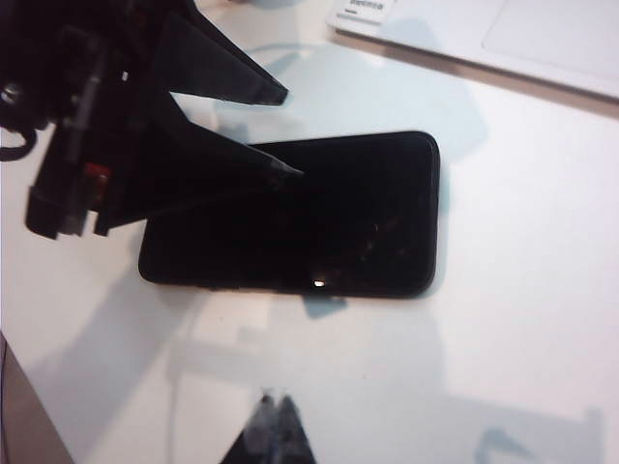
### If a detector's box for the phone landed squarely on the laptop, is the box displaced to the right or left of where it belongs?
right

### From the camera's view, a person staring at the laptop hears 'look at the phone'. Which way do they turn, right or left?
left

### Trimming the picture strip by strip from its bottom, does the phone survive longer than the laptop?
no

